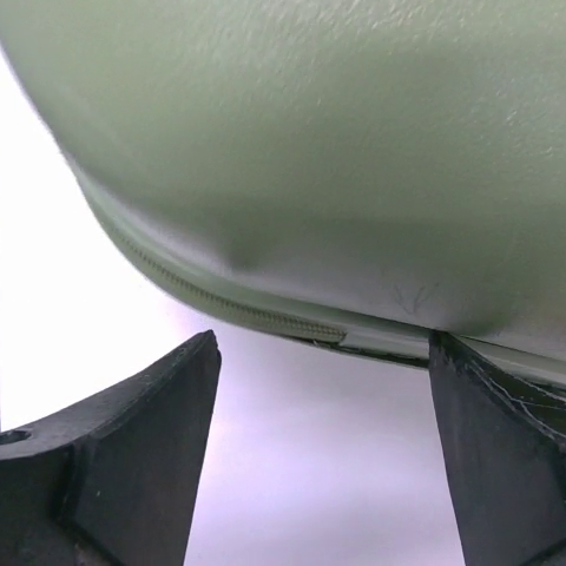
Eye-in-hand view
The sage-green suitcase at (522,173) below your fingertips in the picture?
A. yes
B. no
B.
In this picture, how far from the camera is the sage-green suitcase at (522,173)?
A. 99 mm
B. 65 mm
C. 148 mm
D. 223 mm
A.
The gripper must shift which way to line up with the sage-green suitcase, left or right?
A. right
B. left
A.
